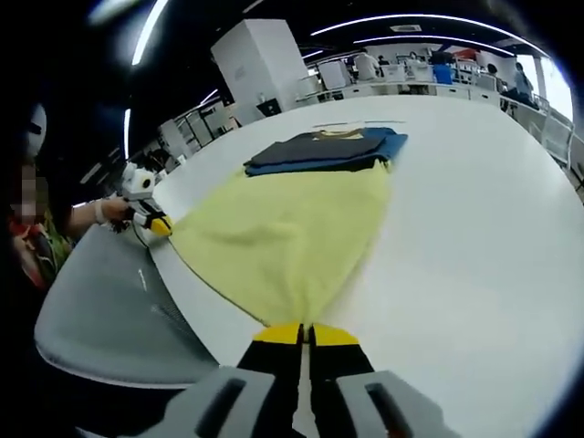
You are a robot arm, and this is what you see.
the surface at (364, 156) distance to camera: 0.264 m
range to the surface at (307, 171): 0.313 m
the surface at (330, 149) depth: 0.330 m
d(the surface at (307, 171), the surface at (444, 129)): 0.341 m
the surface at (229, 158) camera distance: 0.631 m
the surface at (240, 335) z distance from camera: 0.141 m
